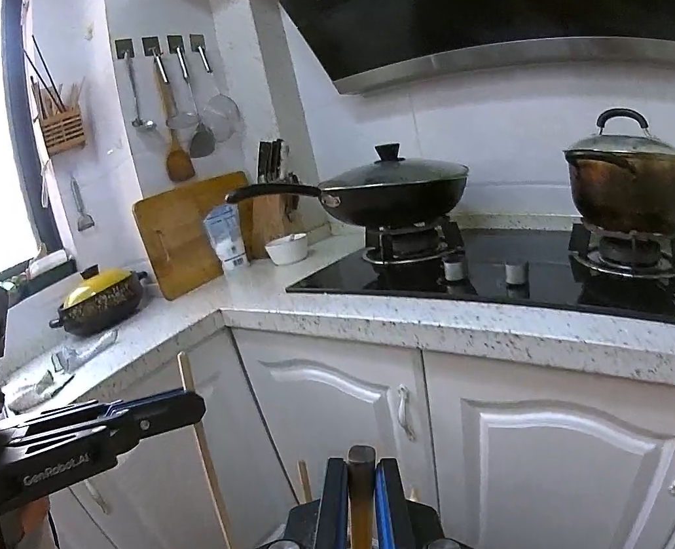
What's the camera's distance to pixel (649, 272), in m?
approx. 0.51m
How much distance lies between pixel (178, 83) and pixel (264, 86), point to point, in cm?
approx. 25cm
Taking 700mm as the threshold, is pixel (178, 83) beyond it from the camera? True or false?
true
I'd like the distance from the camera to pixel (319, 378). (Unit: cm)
approx. 72cm
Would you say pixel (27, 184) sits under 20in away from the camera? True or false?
false
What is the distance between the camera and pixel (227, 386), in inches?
approx. 33in
